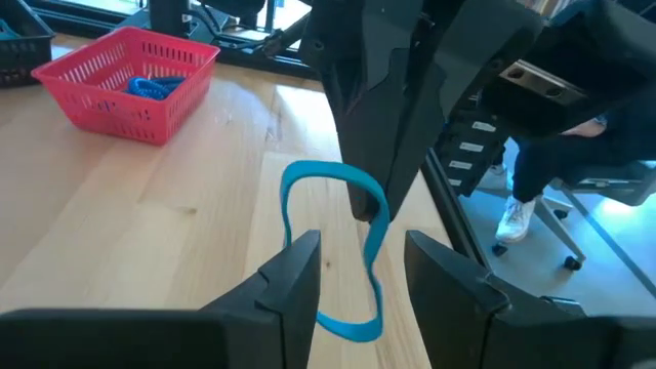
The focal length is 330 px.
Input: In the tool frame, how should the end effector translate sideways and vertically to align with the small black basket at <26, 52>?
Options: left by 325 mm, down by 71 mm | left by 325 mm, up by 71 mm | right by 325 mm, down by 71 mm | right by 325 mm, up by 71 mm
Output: left by 325 mm, up by 71 mm
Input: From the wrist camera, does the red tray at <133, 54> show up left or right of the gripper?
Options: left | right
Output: left
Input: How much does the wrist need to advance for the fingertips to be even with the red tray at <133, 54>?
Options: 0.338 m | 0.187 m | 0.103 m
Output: 0.338 m
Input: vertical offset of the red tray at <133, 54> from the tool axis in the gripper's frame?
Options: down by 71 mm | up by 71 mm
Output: up by 71 mm
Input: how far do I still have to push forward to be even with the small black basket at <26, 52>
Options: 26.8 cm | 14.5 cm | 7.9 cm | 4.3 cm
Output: 26.8 cm
